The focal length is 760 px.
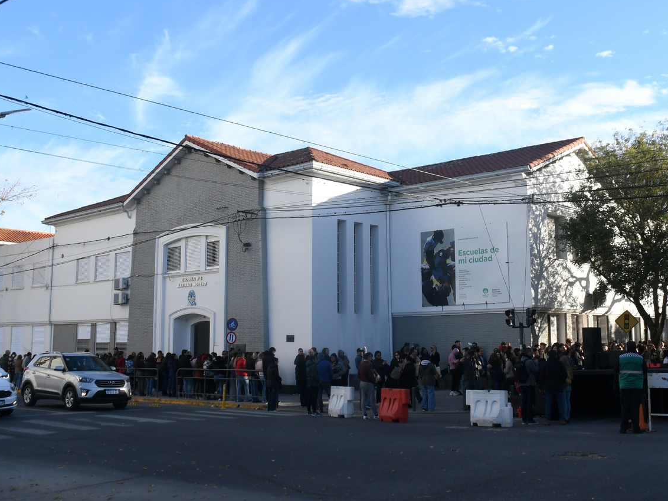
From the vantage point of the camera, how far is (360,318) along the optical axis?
3105 cm

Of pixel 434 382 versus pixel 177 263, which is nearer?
pixel 434 382

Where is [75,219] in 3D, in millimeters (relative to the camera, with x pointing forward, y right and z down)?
(40423, -13576, -1639)

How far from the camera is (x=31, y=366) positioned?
2422 cm

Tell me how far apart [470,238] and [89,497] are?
22716 millimetres

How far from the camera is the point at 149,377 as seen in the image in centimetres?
2808

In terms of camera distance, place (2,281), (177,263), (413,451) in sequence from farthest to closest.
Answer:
(2,281)
(177,263)
(413,451)

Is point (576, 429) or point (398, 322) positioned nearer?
point (576, 429)

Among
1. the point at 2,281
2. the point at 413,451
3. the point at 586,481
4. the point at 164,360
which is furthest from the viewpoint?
the point at 2,281

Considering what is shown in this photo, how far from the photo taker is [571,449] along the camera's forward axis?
12707 mm

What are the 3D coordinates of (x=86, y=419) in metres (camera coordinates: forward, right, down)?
(18.98, -6.14, 4.21)

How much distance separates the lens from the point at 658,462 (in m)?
11.0

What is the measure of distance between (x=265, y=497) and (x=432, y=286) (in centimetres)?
2254

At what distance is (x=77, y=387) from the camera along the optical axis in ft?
71.7

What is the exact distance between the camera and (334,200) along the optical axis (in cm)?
3043

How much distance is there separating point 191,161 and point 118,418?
16.6 metres

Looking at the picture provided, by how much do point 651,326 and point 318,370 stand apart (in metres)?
17.4

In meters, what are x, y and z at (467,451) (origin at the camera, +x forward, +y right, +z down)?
(12.71, 2.26, 3.41)

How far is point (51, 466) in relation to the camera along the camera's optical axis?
39.5 feet

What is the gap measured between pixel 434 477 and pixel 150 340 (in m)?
26.4

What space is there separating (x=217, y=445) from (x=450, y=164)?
74.0ft

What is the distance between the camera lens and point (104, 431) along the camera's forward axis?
16522 mm

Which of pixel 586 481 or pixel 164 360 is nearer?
pixel 586 481
